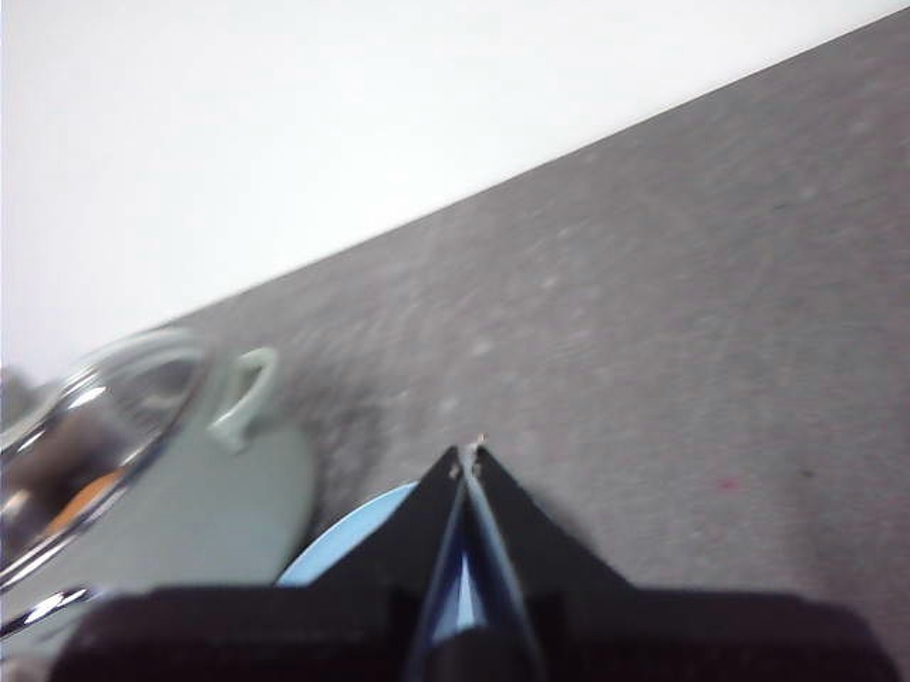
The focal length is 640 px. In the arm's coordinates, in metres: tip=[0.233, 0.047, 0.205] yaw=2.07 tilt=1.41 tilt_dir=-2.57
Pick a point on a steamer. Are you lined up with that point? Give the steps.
Steamer: at (172, 496)
Where the gripper would land, going straight down: below the picture
Offset right in the picture ≈ -0.205 m
Offset up in the picture ≈ 0.149 m
Picture right, in the arm's axes = (cos(yaw), sin(yaw)) = (cos(2.07), sin(2.07)) = (-0.479, 0.878)
Picture up, in the arm's axes = (-sin(yaw), cos(yaw)) = (-0.878, -0.479)
Move = offset right · picture right + offset up · picture up = -0.205 · (-0.479, 0.878) + 0.149 · (-0.878, -0.479) = (-0.033, -0.251) m
Target = tip + move = (0.233, 0.047) + (-0.033, -0.251) = (0.200, -0.204) m
Length of the move = √((-0.033)² + (-0.251)²) = 0.253 m
Lined up (within 0.02 m)? 0.253 ≥ 0.02, so no
